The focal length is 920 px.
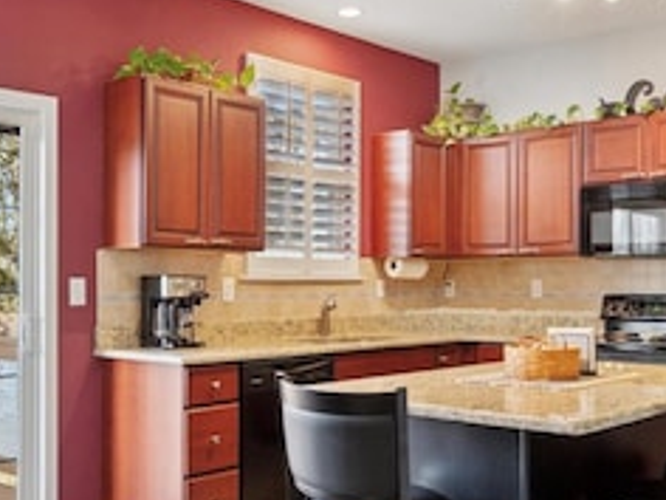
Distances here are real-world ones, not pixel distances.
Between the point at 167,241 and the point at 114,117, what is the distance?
2.16 feet

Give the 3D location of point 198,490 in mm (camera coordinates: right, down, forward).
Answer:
(-607, 1082, 4101)

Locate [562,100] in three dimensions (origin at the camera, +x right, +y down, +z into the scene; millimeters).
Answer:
(1502, -975, 6111)

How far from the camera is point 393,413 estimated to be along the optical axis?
229 cm

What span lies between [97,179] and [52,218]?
0.33 m

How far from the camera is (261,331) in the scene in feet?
17.4

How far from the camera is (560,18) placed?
18.2 feet

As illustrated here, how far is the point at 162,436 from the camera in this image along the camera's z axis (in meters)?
4.16

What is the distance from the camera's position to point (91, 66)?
4442 mm

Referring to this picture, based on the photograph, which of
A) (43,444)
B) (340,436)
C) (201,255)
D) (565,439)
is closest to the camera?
(340,436)

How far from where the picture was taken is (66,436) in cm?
427

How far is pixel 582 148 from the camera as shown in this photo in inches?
221

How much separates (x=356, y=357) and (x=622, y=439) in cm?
212

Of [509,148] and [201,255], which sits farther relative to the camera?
[509,148]

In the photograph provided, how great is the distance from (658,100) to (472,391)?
3140 mm

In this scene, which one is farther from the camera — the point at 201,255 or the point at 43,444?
the point at 201,255

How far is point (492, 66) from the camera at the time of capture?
6.49 m

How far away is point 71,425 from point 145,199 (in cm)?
112

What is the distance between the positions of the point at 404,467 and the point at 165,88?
264 cm

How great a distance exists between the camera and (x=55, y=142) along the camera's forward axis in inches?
168

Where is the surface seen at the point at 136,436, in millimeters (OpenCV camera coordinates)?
(-925, 877, 4281)

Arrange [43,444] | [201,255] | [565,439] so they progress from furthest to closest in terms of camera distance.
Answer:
[201,255], [43,444], [565,439]
